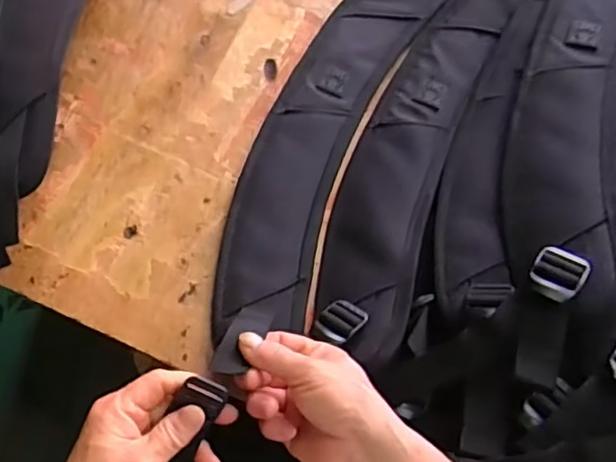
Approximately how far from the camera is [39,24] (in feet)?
1.511

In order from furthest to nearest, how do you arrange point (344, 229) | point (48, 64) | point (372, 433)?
point (344, 229)
point (48, 64)
point (372, 433)

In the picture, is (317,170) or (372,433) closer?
(372,433)

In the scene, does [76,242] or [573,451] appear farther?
[76,242]

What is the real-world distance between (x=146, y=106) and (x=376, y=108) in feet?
0.632

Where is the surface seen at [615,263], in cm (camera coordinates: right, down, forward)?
(18.6, 2.2, 42.0)

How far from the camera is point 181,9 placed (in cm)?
55.6

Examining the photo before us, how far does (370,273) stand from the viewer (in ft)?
1.579

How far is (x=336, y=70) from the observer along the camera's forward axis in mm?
542

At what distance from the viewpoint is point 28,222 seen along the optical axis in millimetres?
465

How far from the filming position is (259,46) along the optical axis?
0.556 m

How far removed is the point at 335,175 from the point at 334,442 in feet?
0.745

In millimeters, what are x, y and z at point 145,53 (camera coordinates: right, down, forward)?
(-141, -152, 535)

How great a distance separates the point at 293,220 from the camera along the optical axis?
0.500 metres

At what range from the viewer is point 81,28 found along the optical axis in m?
0.530

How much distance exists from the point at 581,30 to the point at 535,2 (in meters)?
0.056

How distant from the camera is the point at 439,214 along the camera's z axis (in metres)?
0.497

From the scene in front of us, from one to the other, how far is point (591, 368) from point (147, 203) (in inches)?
12.81

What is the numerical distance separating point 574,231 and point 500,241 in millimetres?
47

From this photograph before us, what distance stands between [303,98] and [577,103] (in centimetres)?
20.5

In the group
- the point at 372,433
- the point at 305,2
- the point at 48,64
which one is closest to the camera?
the point at 372,433

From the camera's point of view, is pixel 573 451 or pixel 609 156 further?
pixel 609 156

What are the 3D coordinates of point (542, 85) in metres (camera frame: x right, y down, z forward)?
(0.176, -0.110, 0.530)
